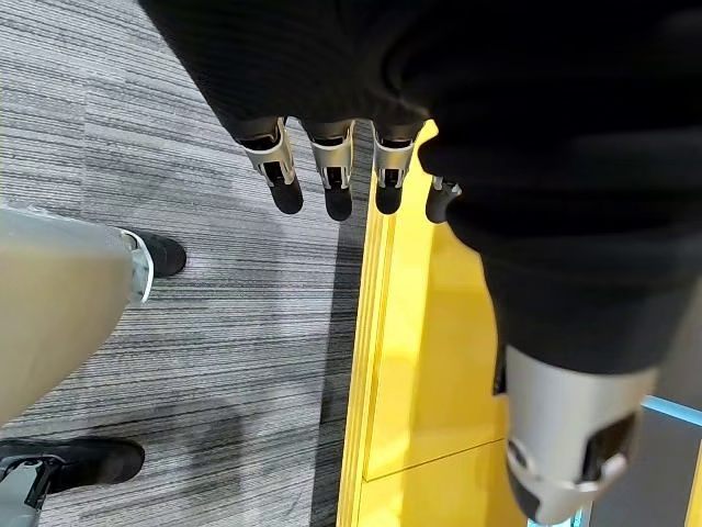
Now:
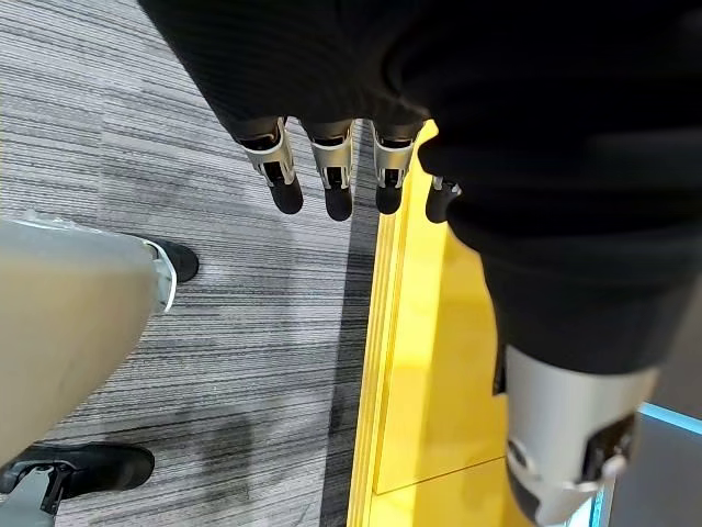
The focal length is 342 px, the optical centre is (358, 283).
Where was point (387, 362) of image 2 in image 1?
[376, 353]
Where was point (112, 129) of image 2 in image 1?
[95, 120]
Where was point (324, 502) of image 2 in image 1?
[315, 491]
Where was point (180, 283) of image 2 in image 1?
[167, 276]
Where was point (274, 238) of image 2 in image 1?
[263, 231]
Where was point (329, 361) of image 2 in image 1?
[319, 353]
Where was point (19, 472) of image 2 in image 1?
[7, 467]
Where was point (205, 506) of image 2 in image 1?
[196, 498]
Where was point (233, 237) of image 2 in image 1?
[220, 230]
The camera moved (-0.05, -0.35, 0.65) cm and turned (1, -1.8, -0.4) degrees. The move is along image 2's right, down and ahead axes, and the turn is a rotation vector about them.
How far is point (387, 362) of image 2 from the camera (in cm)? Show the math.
Same point in image 1: (376, 353)
Lens distortion: small
Without the rotation = (376, 353) rotated by (-1, 1.8, 0.4) degrees = (386, 360)
Disparity in y = 360 - 362 = -2 px, too small to triangulate
Estimated depth ~ 49.2 cm
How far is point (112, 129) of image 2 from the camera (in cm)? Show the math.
Same point in image 1: (95, 120)
Lens distortion: small
Without the rotation = (95, 120) rotated by (-1, 1.8, 0.4) degrees = (115, 129)
Disparity in x = 115 - 112 = 3 px, too small to triangulate
Estimated depth ~ 51.6 cm
